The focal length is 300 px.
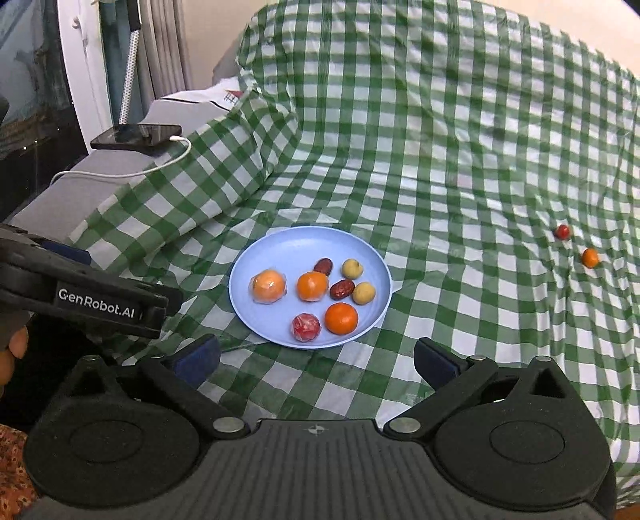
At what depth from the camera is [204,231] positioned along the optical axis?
0.435m

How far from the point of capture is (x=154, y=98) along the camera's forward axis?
778 mm

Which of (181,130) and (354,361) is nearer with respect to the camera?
(354,361)

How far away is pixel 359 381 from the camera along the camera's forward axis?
0.295m

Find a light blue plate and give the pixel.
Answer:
(276, 252)

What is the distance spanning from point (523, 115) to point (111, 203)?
80.3 centimetres

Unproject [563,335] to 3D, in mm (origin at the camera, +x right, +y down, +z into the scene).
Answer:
(341, 94, 305)

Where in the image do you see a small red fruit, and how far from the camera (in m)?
(563, 231), 0.443 m

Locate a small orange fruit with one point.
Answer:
[590,257]

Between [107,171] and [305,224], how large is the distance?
0.314m

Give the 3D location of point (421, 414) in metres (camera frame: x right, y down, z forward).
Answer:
(0.024, 0.034, 0.061)

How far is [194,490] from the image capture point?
36 mm

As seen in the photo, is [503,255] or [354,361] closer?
[354,361]

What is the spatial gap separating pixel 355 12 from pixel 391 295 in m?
0.648

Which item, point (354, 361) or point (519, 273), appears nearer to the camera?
point (354, 361)

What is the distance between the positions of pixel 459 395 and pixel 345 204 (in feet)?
1.545

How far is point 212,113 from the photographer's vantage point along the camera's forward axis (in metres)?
0.484

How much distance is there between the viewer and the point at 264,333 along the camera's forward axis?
32.9 centimetres

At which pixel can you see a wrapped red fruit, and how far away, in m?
[306, 327], 0.312 m

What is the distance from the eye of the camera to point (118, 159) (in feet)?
1.125

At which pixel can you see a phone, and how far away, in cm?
[136, 136], 37.1 cm

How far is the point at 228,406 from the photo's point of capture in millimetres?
266
